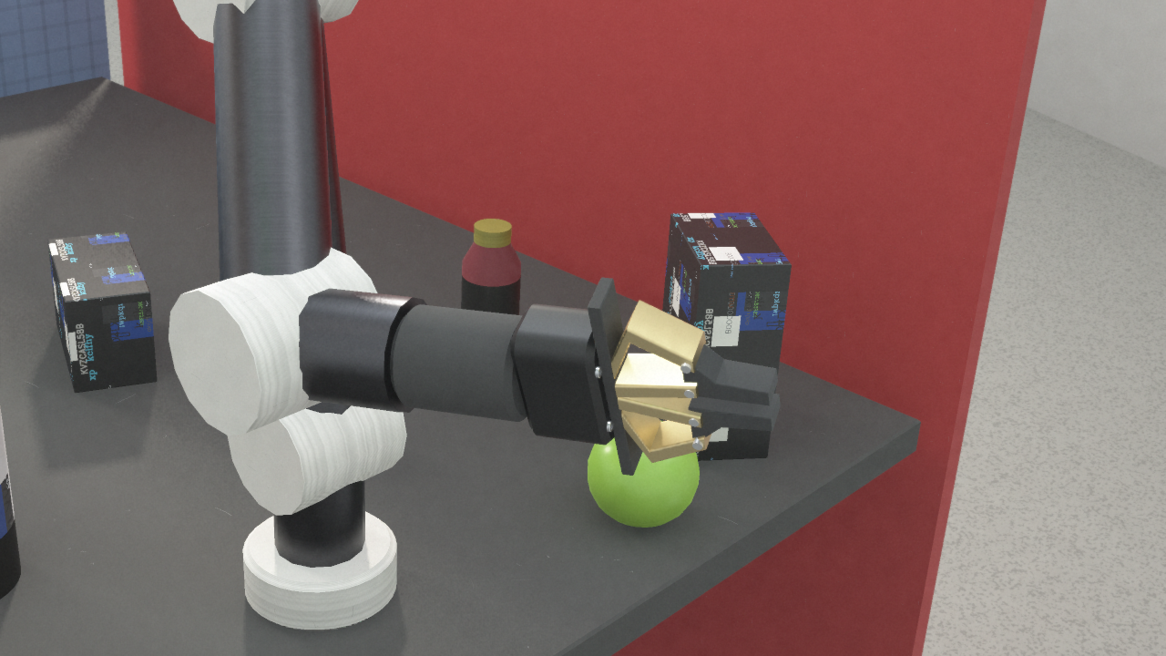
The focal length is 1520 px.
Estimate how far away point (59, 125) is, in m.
1.685
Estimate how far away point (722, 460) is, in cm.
111.3
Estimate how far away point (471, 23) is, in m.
1.450
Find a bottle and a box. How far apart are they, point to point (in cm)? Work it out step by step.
Bottle: at (491, 270), depth ~ 121.0 cm
Box: at (102, 312), depth ~ 113.0 cm
Gap across the image ~ 28.6 cm
Depth gap = 121.0 - 113.0 = 8.0 cm
Distance = sqrt(gap across the image**2 + depth gap**2) = sqrt(28.6**2 + 8.0**2) = 29.7 cm
